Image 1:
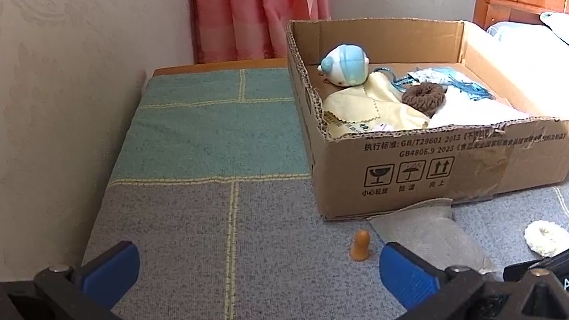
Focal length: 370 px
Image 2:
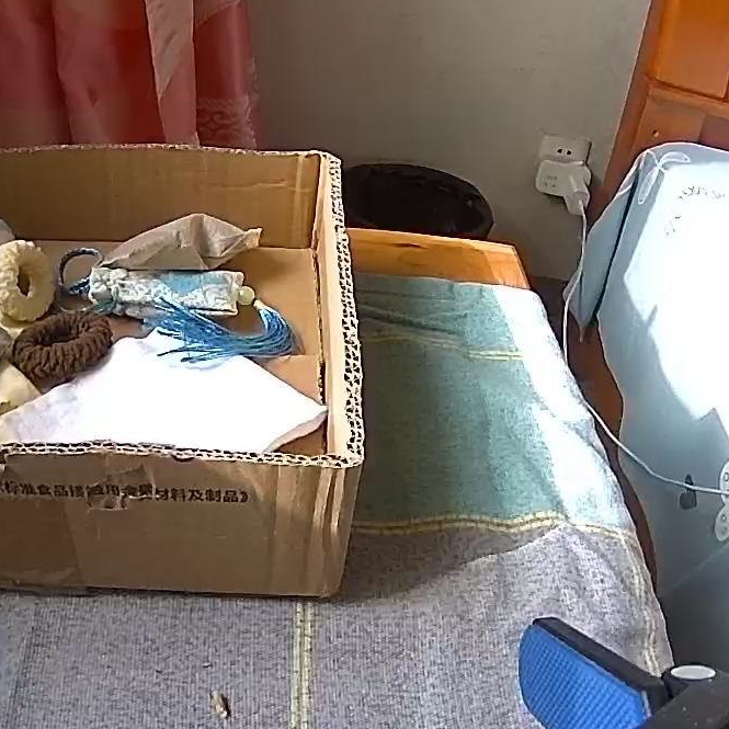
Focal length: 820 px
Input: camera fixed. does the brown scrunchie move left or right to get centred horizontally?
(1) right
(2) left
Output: (1) right
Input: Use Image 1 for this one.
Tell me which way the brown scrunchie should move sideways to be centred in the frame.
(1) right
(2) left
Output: (2) left
